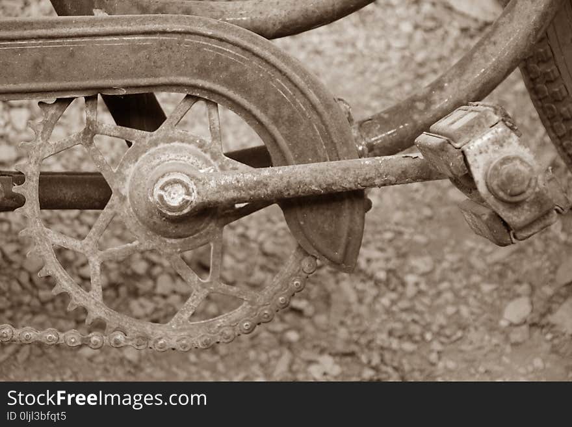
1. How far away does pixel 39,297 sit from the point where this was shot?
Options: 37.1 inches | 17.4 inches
37.1 inches
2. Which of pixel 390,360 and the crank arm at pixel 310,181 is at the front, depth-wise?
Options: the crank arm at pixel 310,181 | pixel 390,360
the crank arm at pixel 310,181
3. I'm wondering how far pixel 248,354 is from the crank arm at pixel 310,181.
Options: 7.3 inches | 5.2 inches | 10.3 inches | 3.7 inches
10.3 inches
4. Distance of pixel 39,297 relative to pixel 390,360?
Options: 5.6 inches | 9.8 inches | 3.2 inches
9.8 inches
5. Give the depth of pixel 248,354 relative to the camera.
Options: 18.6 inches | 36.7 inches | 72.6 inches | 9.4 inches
36.7 inches
